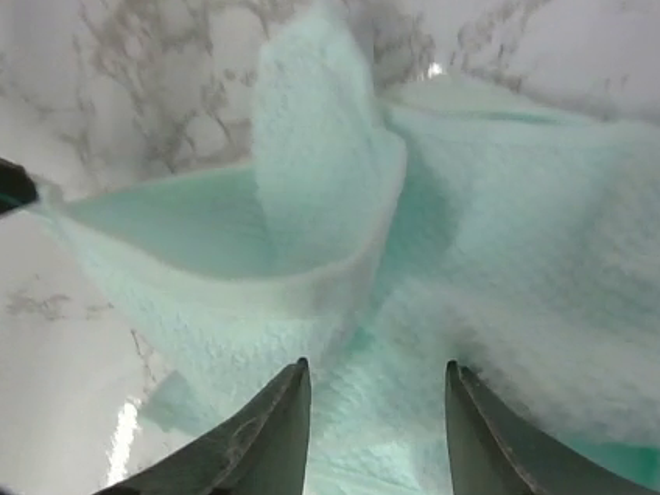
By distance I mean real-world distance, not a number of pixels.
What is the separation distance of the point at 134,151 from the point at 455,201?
0.127 meters

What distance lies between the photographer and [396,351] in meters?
0.173

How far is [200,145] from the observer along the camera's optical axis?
22.2 cm

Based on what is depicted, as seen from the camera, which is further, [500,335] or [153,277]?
[153,277]

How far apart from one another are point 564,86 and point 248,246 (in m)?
0.106

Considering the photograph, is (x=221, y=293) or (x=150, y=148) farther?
(x=150, y=148)

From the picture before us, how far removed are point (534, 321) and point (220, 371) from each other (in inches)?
3.90

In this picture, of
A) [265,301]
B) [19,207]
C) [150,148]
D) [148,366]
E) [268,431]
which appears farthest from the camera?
[148,366]

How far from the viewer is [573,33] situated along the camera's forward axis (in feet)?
0.533

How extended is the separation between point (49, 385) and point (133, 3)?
0.172 meters

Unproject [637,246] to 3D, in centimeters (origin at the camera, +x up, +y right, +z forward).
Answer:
(0.0, 8.0, 15.1)

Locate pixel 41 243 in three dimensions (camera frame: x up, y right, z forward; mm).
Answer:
(1, -121, 267)

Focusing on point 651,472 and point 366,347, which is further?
point 366,347

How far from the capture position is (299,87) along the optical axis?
182 mm

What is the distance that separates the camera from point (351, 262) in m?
0.166

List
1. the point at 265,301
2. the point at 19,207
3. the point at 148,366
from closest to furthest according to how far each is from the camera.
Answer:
the point at 265,301 < the point at 19,207 < the point at 148,366

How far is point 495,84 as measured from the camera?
174 millimetres

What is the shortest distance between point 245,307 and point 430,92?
83 mm

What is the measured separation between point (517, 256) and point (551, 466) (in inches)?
3.59

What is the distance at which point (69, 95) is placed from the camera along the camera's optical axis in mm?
244

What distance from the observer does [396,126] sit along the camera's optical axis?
17.8 cm

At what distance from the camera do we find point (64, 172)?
0.829ft

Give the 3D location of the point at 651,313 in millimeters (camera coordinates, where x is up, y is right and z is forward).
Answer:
(-17, 82, 147)
